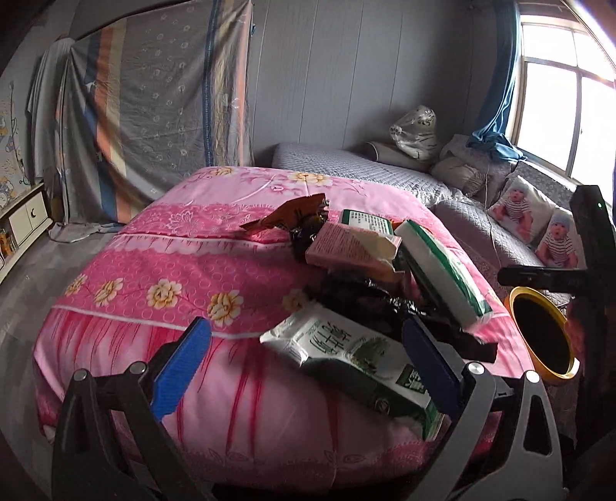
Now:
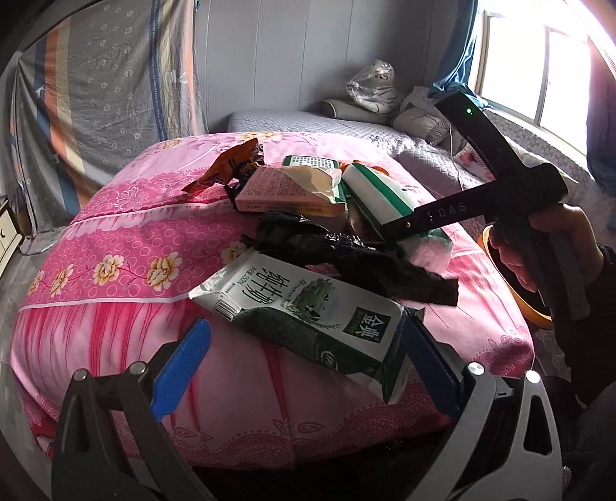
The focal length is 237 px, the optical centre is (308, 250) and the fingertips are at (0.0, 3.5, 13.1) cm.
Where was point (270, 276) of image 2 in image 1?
[334, 329]
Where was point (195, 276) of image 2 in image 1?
[259, 318]
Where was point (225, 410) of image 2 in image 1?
[282, 440]
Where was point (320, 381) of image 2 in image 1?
[368, 422]
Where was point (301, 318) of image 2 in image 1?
[364, 371]
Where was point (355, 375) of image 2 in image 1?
[402, 418]
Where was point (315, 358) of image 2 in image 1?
[368, 403]
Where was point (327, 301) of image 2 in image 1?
[382, 357]
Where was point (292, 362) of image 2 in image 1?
[347, 405]
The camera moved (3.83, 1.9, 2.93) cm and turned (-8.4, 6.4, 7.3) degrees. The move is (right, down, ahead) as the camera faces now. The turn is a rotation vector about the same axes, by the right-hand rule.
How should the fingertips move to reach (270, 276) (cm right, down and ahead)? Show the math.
Same point in image 1: (334, 329)
Lens distortion: small
Corrected for the turn = (334, 329) rotated by (8.4, -6.4, -7.3) degrees = (314, 289)
Parallax in x = 314 - 270 = 44 px
Pixels from centre = 314 - 308 = 6 px
Depth = (focal length · move right - pixels from centre · move ahead) / parallax = (237 · 3.83 - 6 · 2.93) / 44 = (907.71 - 17.58) / 44 = 890.13 / 44 = 20.2 cm
Right of the camera = (x - centre x) · depth / focal length = (270 - 308) · 20.2 / 237 = -3.2 cm
Down from the camera = (y - centre y) · depth / focal length = (276 - 250) · 20.2 / 237 = 2.2 cm
From the fingertips = (right, down, depth) - fingertips = (-3.2, 2.2, 20.2) - (0.0, 3.5, 13.1) = (-3.2, -1.3, 7.1) cm
Between the fingers? no
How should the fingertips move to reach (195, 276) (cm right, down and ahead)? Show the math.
Same point in image 1: (259, 318)
Lens distortion: too large to triangulate
Depth ≈ 21.6 cm
Right of the camera ≈ -11.1 cm
Down from the camera ≈ 2.6 cm
From the fingertips = (right, down, depth) - fingertips = (-11.1, 2.6, 21.6) - (0.0, 3.5, 13.1) = (-11.1, -0.9, 8.5) cm
Between the fingers? no
